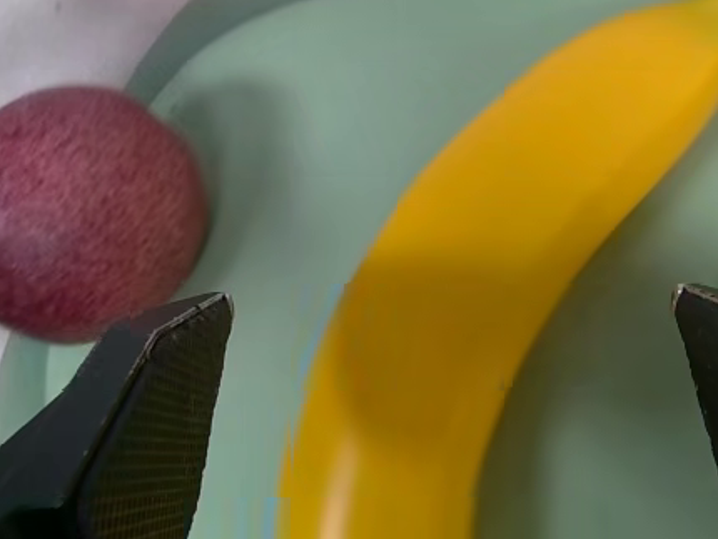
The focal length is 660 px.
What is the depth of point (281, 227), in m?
0.173
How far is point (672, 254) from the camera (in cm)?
12.4
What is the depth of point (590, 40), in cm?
12.5
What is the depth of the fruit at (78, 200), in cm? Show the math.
Physical size ~ 6.1 cm
Endpoints: (9, 326), (134, 102)
Size in pixels = sqrt((134 - 9)**2 + (326 - 102)**2) = 257 px
Distance = focal length * physical size / size in pixels = 660 * 6.1 / 257 = 15.7 cm
